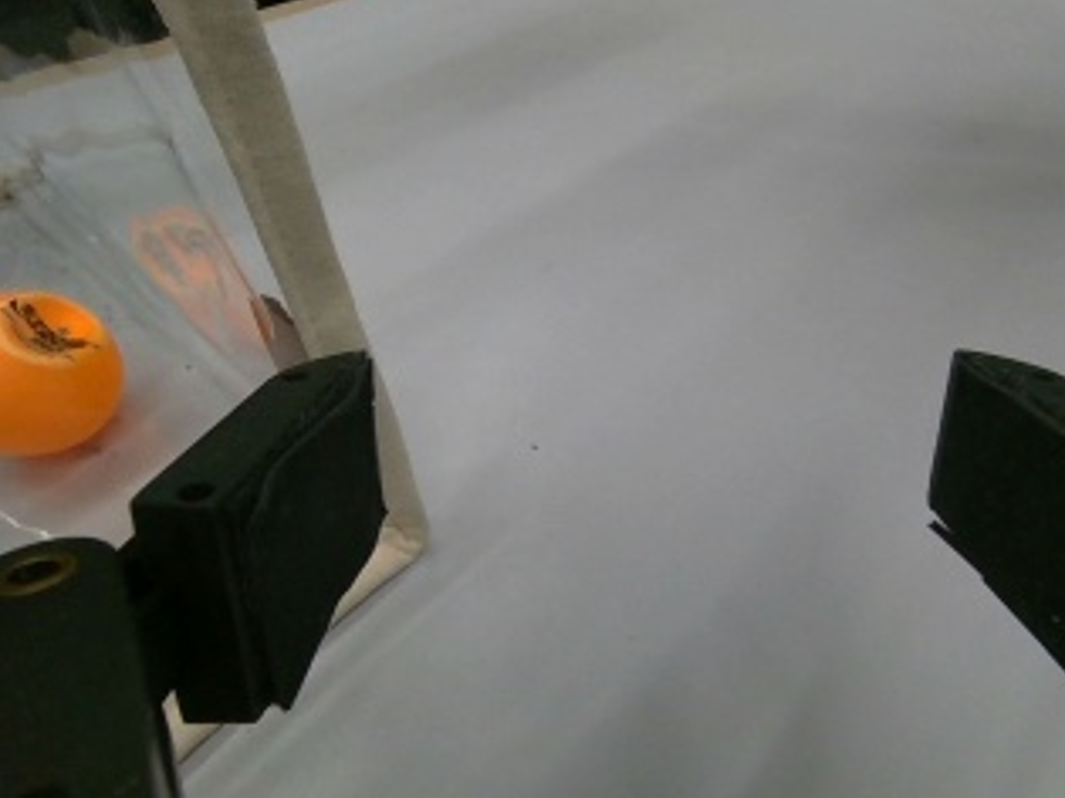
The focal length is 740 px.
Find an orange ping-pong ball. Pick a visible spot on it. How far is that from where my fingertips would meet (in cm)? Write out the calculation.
Where the fingertips would meet: at (674, 405), depth ≈ 11.2 cm
Orange ping-pong ball: at (18, 353), depth ≈ 16.1 cm
Forward = object depth - fingertip depth = 16.1 - 11.2 = 4.9 cm
Right of the fingertips ≈ -14.1 cm
Down from the fingertips ≈ -1.1 cm
Total distance = √(forward² + right² + down²) = √(4.9² + (-14.1)² + (-1.1)²) = 15.0 cm
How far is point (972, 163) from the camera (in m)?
0.302
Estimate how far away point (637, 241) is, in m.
0.256
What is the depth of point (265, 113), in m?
0.102
